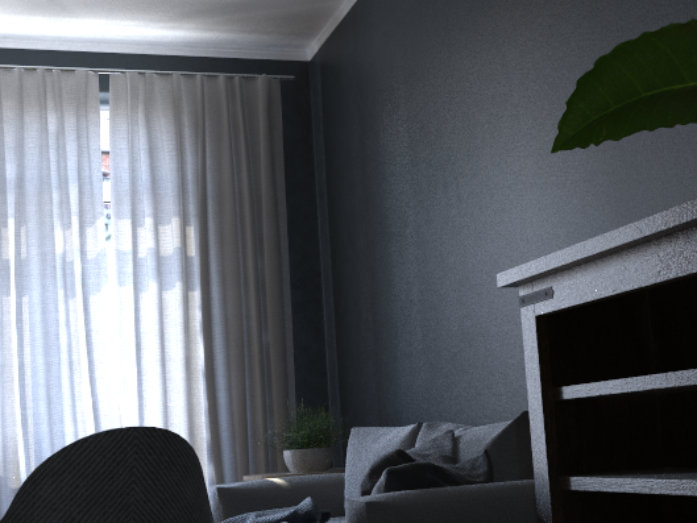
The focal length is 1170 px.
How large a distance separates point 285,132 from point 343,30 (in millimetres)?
800

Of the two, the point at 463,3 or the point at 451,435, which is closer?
the point at 451,435

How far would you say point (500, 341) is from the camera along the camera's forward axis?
4.32 m

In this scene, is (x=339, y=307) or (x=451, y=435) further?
(x=339, y=307)

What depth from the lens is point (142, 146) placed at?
20.7ft

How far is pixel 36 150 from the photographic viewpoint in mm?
6157

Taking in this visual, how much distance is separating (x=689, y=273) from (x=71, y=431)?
4.22 m

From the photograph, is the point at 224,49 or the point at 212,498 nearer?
the point at 212,498

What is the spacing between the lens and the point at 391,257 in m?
5.49

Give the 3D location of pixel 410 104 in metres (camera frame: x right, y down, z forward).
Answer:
(0.28, -0.70, 5.22)

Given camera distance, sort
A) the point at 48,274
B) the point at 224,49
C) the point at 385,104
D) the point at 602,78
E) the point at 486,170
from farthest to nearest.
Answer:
the point at 224,49 > the point at 48,274 > the point at 385,104 > the point at 486,170 > the point at 602,78

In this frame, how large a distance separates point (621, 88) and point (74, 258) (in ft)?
17.4

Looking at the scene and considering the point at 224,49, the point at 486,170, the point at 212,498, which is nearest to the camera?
the point at 486,170

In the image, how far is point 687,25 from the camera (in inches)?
41.8

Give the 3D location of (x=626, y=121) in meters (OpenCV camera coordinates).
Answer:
(0.28, -0.14, 1.16)

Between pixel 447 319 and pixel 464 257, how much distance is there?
0.32m

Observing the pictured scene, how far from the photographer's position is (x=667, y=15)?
10.5 ft

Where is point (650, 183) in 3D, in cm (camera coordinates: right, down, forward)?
(86, -22, 330)

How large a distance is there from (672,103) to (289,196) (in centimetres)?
558

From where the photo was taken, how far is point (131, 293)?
617 centimetres

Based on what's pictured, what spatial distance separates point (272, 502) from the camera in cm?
499

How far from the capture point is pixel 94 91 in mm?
6287

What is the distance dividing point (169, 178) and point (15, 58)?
1046mm
